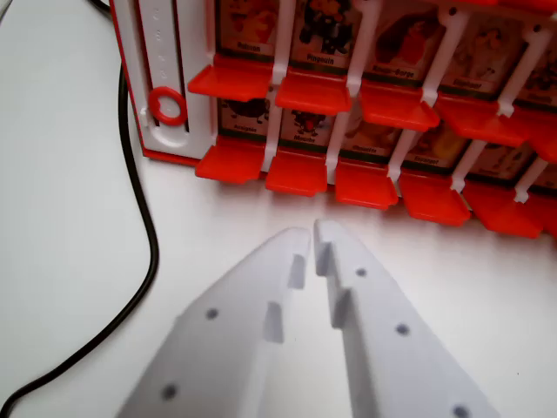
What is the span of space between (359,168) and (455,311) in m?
0.094

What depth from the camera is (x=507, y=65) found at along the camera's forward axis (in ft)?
0.387

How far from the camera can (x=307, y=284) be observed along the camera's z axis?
16.5cm

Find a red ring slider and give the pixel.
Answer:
(166, 104)

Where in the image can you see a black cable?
(149, 226)

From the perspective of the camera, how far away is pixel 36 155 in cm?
17.5

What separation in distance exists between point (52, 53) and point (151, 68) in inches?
3.83

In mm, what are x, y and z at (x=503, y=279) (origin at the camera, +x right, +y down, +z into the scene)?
(121, 43, 164)

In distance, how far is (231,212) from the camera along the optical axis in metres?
0.171

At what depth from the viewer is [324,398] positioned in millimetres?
159

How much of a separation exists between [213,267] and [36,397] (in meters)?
0.119

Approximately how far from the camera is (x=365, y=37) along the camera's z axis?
4.57 inches

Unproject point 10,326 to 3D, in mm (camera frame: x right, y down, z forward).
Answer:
(-152, 71, 166)

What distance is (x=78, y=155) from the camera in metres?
0.174

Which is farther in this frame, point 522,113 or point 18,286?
point 18,286

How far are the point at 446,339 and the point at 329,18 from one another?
16.7 centimetres

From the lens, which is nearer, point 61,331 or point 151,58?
point 151,58

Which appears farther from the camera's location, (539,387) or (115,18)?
(539,387)

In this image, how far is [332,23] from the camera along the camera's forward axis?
119 millimetres

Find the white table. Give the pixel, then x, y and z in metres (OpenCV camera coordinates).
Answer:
(60, 173), at (-0.127, -0.015, 0.174)
